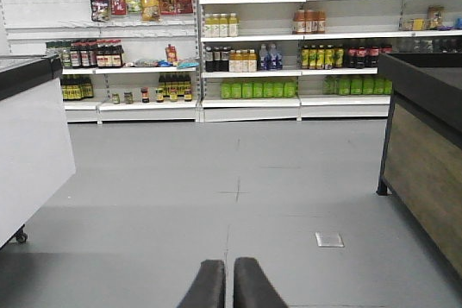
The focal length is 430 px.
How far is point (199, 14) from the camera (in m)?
3.90
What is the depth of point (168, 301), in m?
1.59
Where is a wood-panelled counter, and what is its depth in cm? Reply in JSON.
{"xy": [433, 179], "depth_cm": 167.6}
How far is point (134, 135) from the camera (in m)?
3.63
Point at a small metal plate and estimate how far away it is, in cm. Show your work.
Pixel: (330, 239)
Edges: (316, 239), (341, 239)
Apparent span = 341 − 316 = 25 px
Real span ≈ 11.3 cm
Depth = focal length × real span / apparent span = 430 × 11.3 / 25 = 194.4 cm
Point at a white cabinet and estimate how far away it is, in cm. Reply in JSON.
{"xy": [2, 179], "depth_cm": 136.6}
